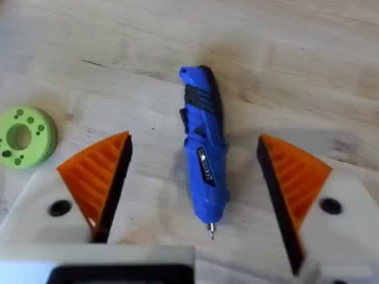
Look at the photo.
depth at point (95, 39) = 419 mm
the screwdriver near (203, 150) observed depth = 360 mm
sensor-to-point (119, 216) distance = 408 mm
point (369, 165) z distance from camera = 384 mm
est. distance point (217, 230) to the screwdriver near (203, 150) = 119 mm
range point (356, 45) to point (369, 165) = 163 mm
